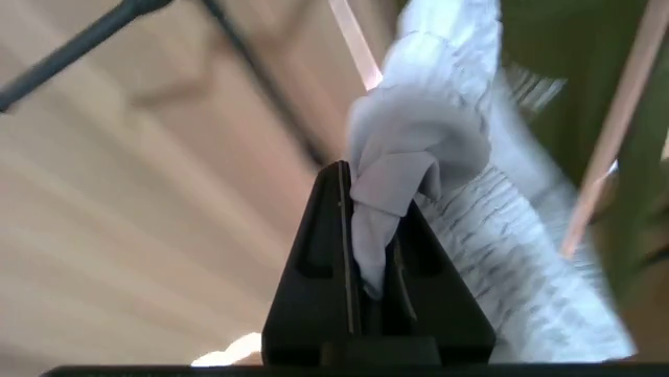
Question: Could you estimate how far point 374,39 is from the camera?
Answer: That's 60.1cm.

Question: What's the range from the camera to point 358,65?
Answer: Its depth is about 63.7cm.

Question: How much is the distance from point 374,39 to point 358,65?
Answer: About 5.6cm, straight-line.

